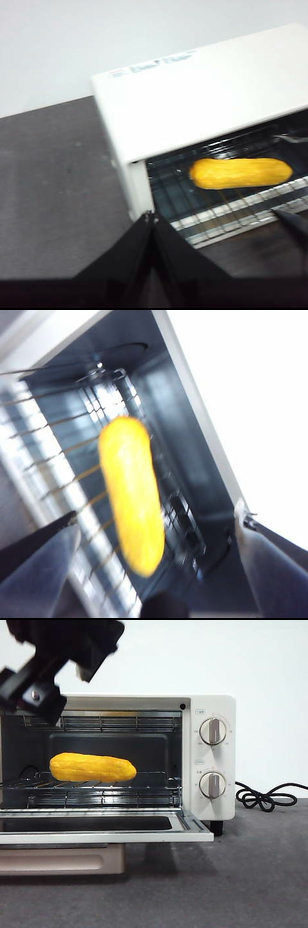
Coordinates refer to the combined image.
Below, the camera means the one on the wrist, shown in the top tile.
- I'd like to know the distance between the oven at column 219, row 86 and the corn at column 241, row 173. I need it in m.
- roughly 0.114 meters
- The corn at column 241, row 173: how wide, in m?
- roughly 0.038 meters
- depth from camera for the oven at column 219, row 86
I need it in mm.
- roughly 380 millimeters
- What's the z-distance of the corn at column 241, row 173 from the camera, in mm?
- roughly 391 millimeters
